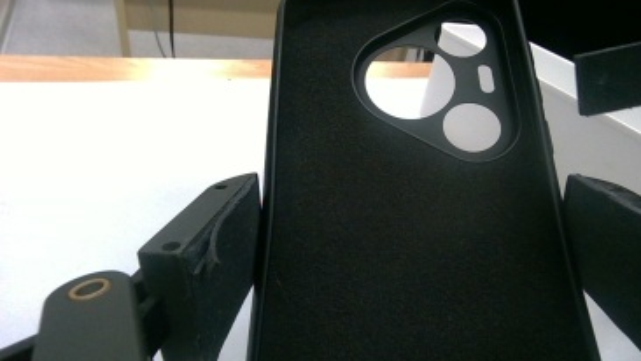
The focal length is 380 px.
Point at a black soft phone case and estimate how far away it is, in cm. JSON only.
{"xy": [419, 305], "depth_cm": 8.2}
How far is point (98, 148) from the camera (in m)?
0.25
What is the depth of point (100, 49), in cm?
174.2
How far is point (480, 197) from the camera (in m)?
0.09
